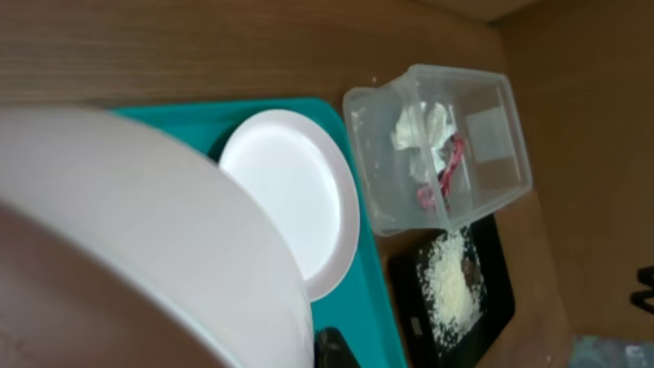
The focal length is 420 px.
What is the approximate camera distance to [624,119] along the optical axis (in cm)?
88.7

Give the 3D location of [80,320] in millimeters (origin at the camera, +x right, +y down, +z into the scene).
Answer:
(-62, 34, 101)

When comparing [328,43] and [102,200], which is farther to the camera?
[328,43]

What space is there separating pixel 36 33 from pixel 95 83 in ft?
0.153

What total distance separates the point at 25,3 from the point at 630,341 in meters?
1.214

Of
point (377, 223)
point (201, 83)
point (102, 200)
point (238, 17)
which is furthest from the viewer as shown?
point (377, 223)

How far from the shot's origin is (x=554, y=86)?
3.156ft

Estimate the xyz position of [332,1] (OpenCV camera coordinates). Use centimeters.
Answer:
(0.6, -23.3, 54.6)

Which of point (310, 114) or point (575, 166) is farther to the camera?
point (575, 166)

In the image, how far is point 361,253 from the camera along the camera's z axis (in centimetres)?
49.0

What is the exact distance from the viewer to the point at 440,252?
24.77 inches

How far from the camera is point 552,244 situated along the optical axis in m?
1.021

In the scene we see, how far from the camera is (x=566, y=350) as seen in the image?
38.68 inches

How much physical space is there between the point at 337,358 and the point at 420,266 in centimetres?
52.9

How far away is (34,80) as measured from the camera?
27.5cm

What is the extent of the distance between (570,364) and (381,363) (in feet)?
2.618

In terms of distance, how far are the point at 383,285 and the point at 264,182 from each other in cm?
19.7

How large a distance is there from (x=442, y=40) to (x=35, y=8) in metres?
0.649

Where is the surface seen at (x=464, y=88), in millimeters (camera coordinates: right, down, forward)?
(207, -144, 649)

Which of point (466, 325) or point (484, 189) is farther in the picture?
point (484, 189)

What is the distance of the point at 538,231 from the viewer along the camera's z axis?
982mm

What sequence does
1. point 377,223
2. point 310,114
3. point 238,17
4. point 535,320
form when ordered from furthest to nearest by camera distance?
point 535,320 → point 377,223 → point 310,114 → point 238,17

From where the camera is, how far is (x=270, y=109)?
41.3 cm
